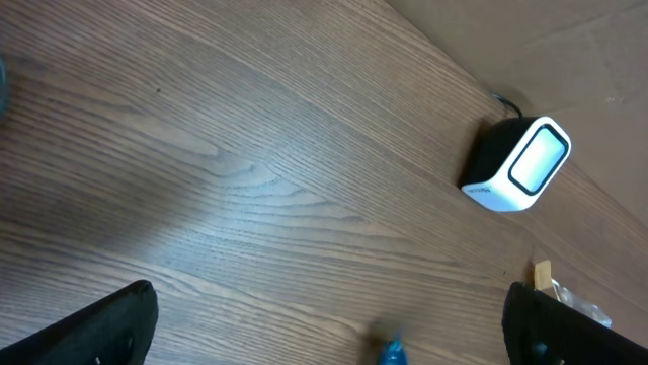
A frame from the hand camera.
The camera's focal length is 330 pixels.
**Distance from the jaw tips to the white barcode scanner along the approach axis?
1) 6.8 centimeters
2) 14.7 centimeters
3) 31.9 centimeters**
3)

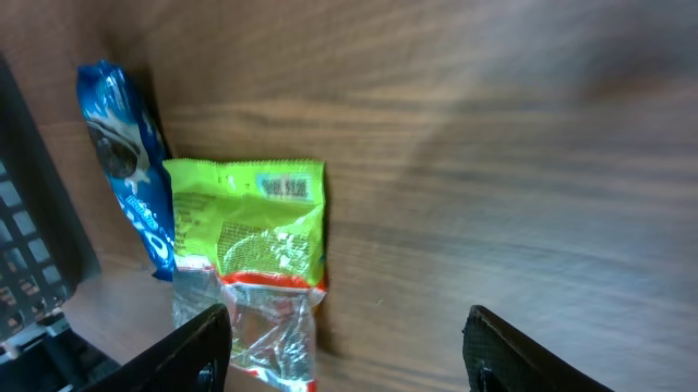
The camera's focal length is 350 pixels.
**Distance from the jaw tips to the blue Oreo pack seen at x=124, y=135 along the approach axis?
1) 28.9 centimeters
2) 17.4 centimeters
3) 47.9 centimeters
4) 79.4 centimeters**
2)

